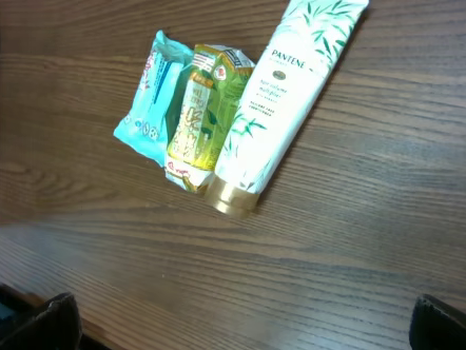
The tube seen at [302, 54] sits 9.9 inches from the gripper's fingertips.
